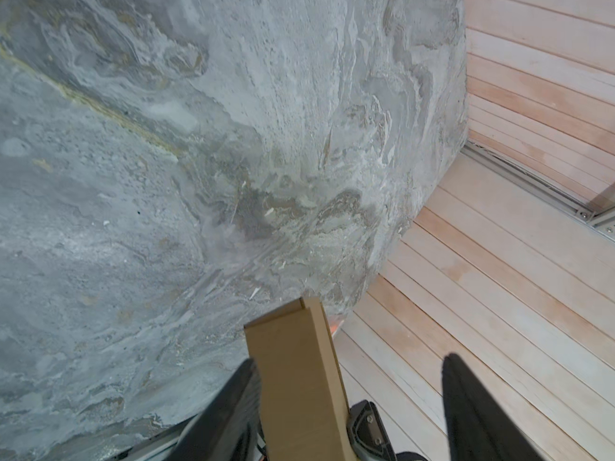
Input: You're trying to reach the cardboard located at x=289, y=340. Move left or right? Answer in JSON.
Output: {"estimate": "left"}
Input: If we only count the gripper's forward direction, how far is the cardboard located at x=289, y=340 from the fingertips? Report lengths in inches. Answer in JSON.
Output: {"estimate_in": 4}
